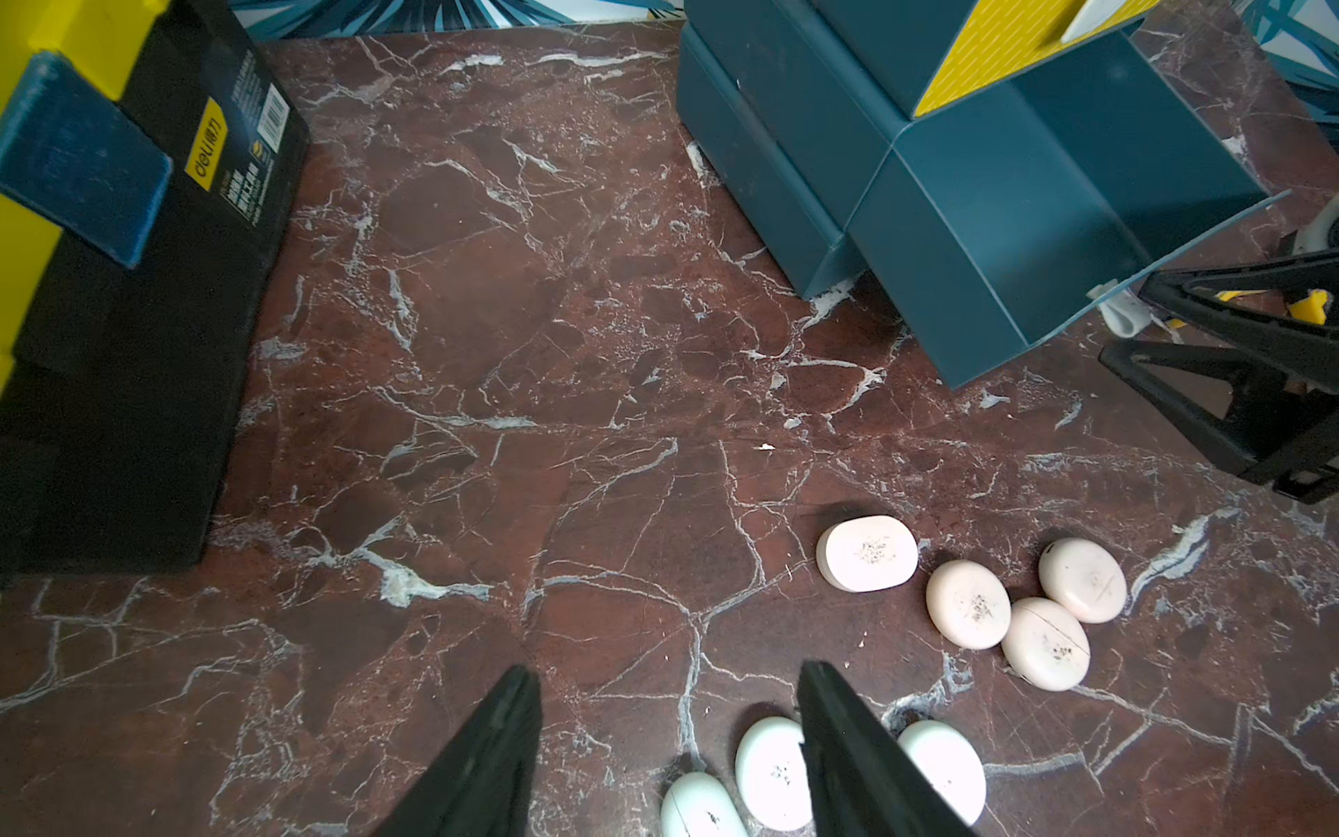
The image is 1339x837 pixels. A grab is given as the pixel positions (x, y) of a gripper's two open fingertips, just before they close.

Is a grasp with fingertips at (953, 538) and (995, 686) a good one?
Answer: Yes

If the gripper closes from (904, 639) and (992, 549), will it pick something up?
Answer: Yes

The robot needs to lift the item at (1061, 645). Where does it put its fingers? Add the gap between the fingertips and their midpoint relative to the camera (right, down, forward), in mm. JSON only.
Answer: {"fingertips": [[1011, 580], [1055, 706]], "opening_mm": 71, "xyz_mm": [234, 134, 300]}

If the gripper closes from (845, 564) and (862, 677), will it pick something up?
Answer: No

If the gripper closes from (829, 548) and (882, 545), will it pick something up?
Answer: No

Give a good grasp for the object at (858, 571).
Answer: [[849, 504], [867, 609]]

